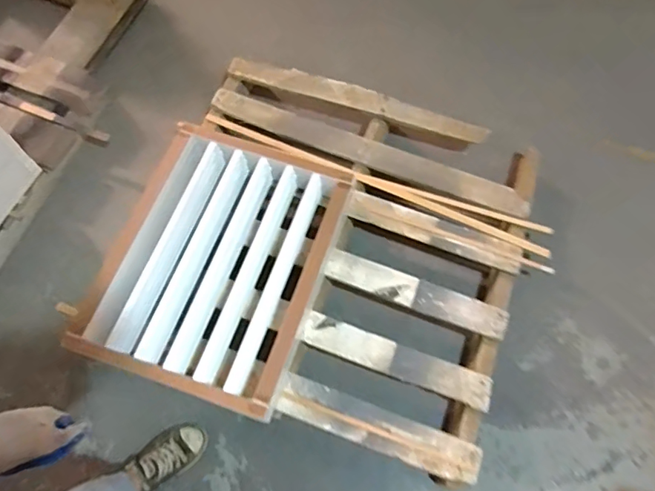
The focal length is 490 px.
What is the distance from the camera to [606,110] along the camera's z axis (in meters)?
1.767

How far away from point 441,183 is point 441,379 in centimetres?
54.6

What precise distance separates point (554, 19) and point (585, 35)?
12.6 centimetres

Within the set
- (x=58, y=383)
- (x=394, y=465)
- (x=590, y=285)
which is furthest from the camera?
(x=590, y=285)

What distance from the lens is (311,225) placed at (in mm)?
1314

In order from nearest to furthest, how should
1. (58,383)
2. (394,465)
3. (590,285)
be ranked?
1. (394,465)
2. (58,383)
3. (590,285)

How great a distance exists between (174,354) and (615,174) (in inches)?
62.86

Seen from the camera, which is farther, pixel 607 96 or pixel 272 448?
pixel 607 96

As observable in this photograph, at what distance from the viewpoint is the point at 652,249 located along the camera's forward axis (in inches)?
66.91

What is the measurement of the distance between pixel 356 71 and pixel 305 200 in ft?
2.563

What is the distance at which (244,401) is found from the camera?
1.060 meters

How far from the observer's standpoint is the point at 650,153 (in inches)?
67.85

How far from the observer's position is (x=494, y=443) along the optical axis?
4.129 ft

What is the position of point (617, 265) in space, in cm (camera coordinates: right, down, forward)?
(102.7, 6.9, 171.8)

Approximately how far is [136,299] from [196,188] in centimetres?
31.3

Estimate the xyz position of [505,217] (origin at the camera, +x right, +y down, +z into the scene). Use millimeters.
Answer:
(505, -79, 1383)

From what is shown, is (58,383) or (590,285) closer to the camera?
(58,383)

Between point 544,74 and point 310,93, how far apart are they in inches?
36.53

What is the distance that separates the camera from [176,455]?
119.1 centimetres

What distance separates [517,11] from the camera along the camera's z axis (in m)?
1.761

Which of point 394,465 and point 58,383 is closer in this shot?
point 394,465

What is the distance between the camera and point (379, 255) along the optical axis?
1.458 m

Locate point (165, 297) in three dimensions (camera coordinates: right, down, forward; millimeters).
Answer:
(-391, 126, 1189)
